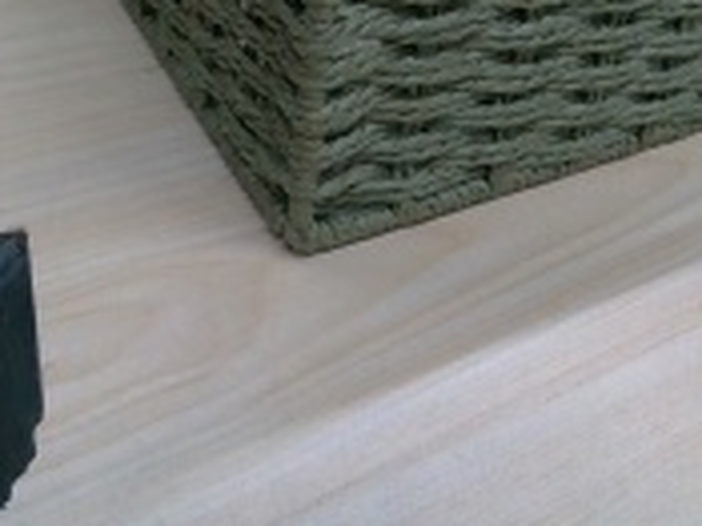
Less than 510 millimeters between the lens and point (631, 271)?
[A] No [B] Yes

[B]

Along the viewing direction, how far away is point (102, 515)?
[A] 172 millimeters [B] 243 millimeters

[A]

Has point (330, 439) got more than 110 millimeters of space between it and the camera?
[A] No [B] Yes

[B]

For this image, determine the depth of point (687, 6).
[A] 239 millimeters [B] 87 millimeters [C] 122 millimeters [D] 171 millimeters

[A]

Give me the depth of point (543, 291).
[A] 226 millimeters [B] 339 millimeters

[A]

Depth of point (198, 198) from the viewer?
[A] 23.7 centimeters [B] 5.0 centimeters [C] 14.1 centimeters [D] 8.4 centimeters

[A]

